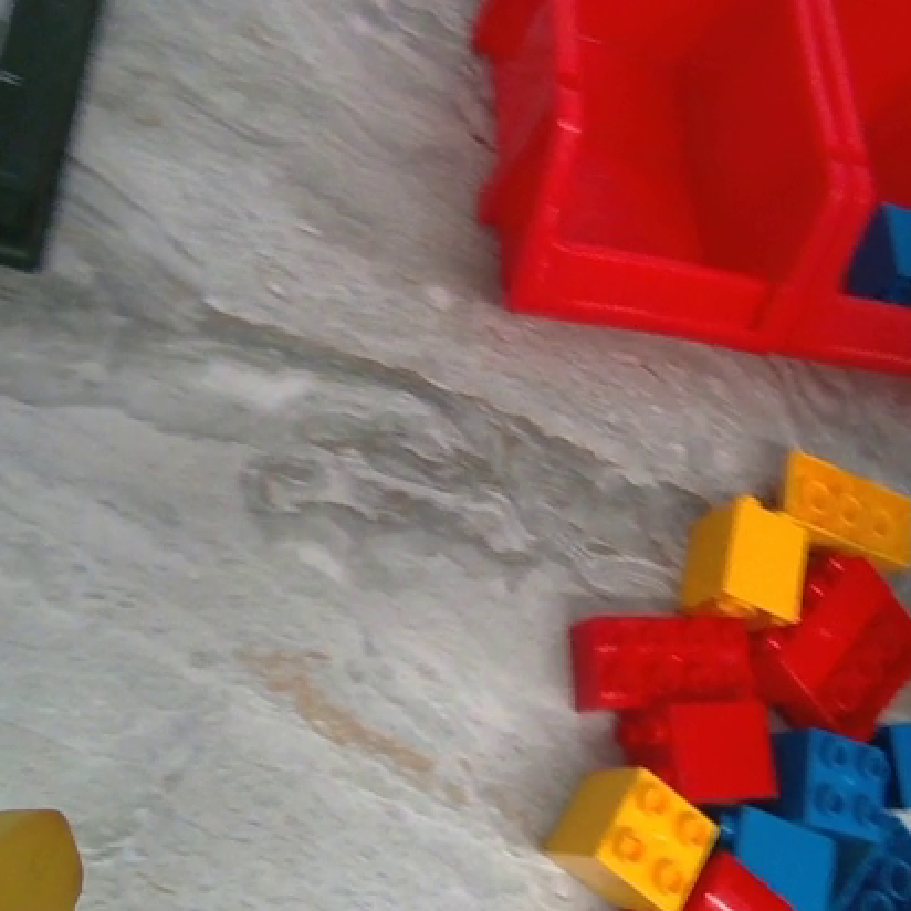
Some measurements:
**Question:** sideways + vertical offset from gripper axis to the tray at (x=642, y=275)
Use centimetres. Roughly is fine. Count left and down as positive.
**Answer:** [-5, -2]

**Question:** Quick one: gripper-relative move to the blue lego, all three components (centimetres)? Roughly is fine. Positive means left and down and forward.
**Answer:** [-18, -2, +34]

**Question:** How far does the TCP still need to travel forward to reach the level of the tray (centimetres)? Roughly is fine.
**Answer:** 26

